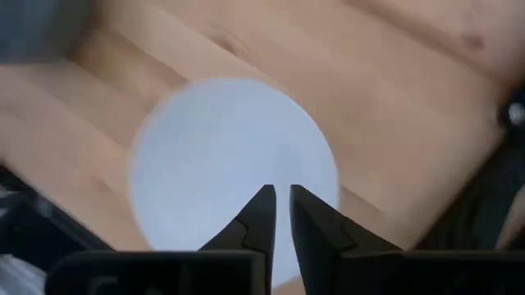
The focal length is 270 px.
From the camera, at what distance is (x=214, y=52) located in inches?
9.66

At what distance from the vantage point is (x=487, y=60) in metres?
0.202

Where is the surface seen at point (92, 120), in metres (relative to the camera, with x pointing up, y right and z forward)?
(0.031, -0.178, 0.279)

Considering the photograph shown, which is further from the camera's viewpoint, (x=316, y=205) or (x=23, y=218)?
(x=23, y=218)

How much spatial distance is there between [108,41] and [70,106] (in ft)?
0.270

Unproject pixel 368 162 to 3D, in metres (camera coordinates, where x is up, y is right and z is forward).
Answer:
(-0.012, 0.091, 0.226)

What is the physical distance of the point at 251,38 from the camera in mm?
238

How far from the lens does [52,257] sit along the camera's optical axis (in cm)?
30.3

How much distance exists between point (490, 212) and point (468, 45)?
127 mm

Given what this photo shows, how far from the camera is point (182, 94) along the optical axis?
19.4 centimetres

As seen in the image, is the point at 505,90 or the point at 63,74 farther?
the point at 63,74

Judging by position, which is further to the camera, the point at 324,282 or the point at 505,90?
the point at 505,90

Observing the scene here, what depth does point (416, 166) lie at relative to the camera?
21.8 cm

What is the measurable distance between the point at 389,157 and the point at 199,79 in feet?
0.599

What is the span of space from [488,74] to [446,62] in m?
0.032

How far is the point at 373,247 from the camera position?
60 millimetres

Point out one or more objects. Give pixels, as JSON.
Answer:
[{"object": "white bowl", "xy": [221, 164]}]

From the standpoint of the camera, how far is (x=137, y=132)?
26.9cm
